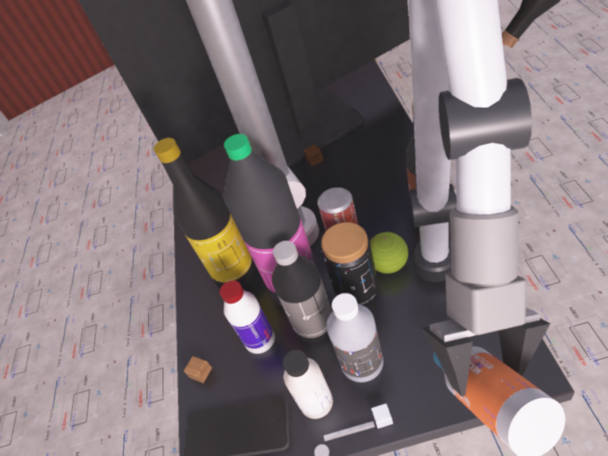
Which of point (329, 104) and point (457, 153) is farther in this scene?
point (329, 104)

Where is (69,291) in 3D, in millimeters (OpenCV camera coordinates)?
(-915, 248, 1948)

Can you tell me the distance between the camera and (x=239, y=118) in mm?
685

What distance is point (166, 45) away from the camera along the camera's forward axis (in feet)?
2.736

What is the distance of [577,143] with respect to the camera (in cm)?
186.2

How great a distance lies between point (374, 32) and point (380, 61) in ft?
5.049

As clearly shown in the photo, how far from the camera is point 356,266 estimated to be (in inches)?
27.61

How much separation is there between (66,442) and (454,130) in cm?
161.3

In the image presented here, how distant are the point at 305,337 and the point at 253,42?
539 millimetres

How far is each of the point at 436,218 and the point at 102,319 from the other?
150.5 centimetres

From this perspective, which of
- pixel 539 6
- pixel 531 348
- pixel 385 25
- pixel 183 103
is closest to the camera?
pixel 531 348

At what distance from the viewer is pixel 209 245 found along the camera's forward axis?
746mm

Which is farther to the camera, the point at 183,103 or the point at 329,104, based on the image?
the point at 329,104

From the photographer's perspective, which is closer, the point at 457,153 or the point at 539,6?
the point at 457,153

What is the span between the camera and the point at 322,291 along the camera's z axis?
2.285 ft

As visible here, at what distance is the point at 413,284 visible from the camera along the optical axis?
783 millimetres

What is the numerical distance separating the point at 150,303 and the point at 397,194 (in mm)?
1211

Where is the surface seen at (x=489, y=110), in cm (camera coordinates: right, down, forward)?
(13.4, -8.5, 35.9)

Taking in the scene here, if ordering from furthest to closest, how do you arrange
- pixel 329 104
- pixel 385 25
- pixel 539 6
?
1. pixel 329 104
2. pixel 385 25
3. pixel 539 6

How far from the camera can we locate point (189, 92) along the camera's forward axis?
905 mm

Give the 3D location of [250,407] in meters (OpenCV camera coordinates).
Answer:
(-0.075, 0.253, 0.702)

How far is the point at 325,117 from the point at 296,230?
474mm

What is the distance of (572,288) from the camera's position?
4.896 feet
